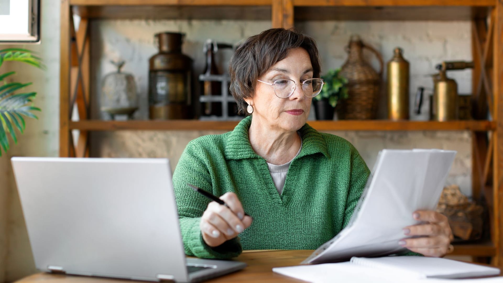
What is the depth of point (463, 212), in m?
2.412
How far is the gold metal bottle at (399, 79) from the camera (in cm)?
250.6
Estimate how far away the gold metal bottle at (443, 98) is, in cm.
246.5
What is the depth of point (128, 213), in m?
0.811
